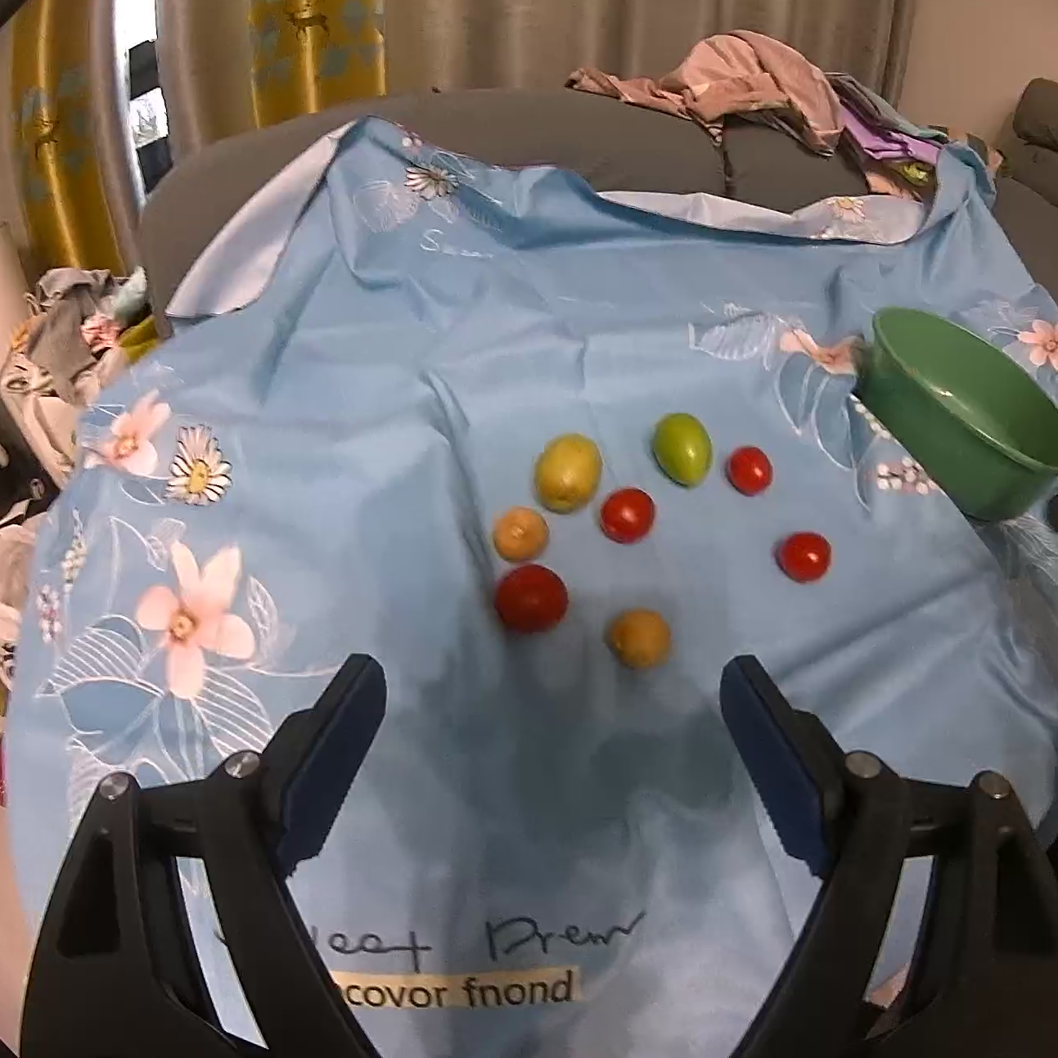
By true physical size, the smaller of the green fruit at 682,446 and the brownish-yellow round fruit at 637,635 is the brownish-yellow round fruit.
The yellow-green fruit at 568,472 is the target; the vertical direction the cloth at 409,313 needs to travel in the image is down.
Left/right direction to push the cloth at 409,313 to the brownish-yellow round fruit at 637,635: right.
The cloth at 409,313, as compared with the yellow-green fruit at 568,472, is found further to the left in the image.
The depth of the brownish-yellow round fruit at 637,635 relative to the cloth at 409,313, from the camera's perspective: closer.
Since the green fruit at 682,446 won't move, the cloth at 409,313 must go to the right in the image to meet it.
